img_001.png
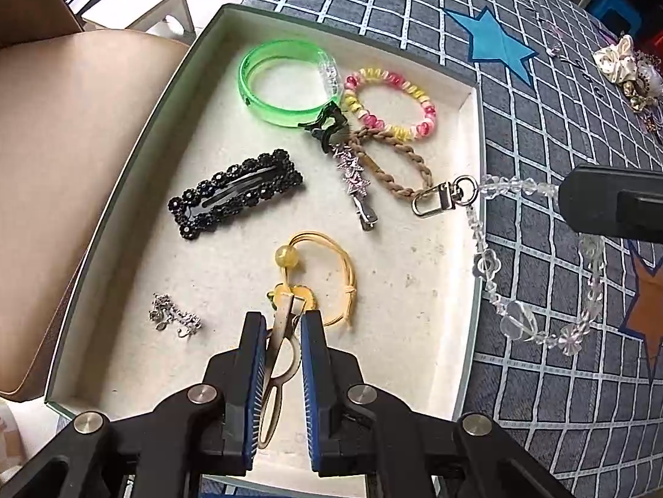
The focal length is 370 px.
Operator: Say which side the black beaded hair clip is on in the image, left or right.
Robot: left
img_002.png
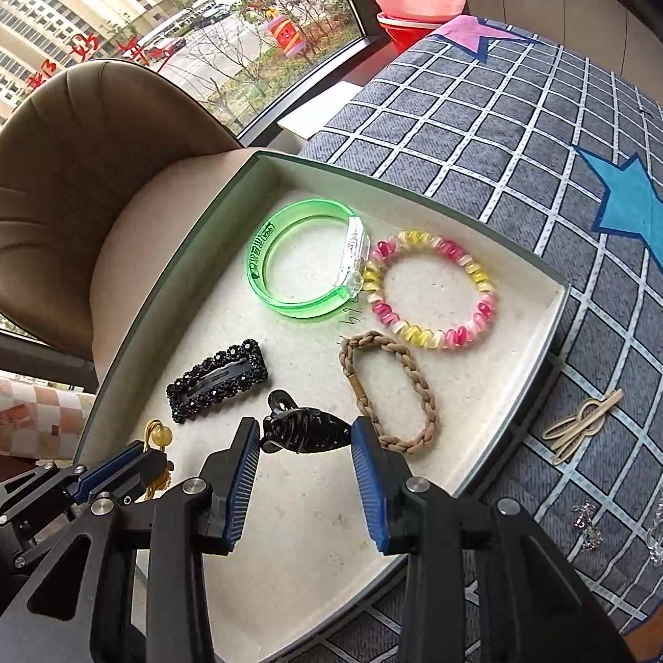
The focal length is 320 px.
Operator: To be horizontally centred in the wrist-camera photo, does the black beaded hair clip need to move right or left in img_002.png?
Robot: right
